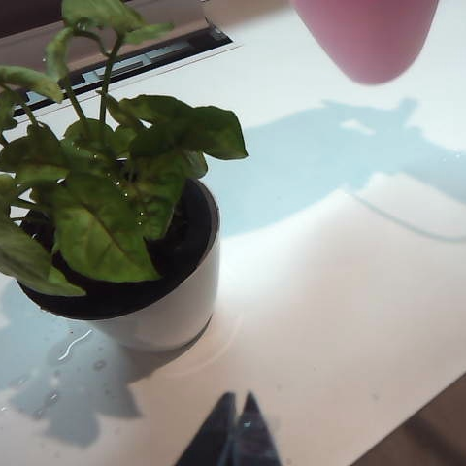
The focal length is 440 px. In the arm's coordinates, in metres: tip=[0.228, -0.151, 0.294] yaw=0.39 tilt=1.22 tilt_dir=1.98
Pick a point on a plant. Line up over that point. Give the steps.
Plant: pixel (105, 186)
Going straight down, the gripper lands: below the image
Gap right in the image ≈ -0.079 m
Gap up in the image ≈ 0.122 m
Image right, in the arm's axes = (cos(yaw), sin(yaw)) = (cos(0.39), sin(0.39)) = (0.925, 0.380)
Image up, in the arm's axes = (-sin(yaw), cos(yaw)) = (-0.380, 0.925)
Move = gap right × image right + gap up × image up = -0.079 × (0.925, 0.380) + 0.122 × (-0.380, 0.925) = (-0.119, 0.083) m
Target = tip + move = (0.228, -0.151) + (-0.119, 0.083) = (0.109, -0.068) m
Length of the move = √((-0.119)² + 0.083²) = 0.145 m
Lined up to begin with (within 0.02 m)? 0.145 ≥ 0.02, so no
